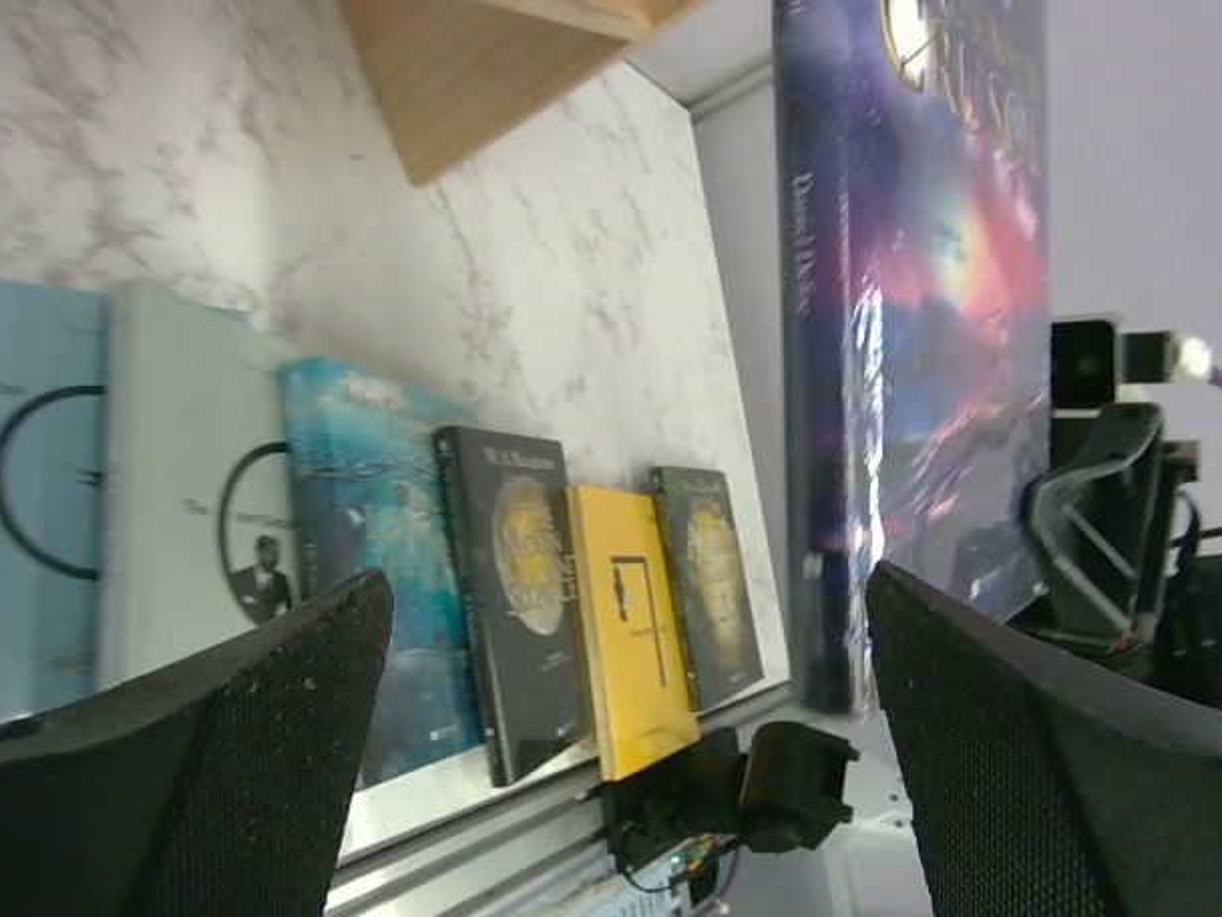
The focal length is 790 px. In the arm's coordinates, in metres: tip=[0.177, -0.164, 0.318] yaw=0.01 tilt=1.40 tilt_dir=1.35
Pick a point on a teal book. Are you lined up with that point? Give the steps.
Teal book: at (362, 447)
Where the gripper would land if lowered vertically: (21, 709)
Error right in the picture: about 0.100 m
Error up in the picture: about 0.141 m
Picture right, in the arm's axes = (cos(yaw), sin(yaw)) = (cos(0.01), sin(0.01)) = (1.000, 0.010)
Picture up, in the arm's axes = (-sin(yaw), cos(yaw)) = (-0.010, 1.000)
Move = error right * picture right + error up * picture up = 0.100 * (1.000, 0.010) + 0.141 * (-0.010, 1.000) = (0.099, 0.142) m
New position = tip + move = (0.177, -0.164) + (0.099, 0.142) = (0.276, -0.022) m
Length of the move = sqrt(0.099^2 + 0.142^2) = 0.173 m
Lined up (within 0.02 m)? 0.173 >= 0.02, so no
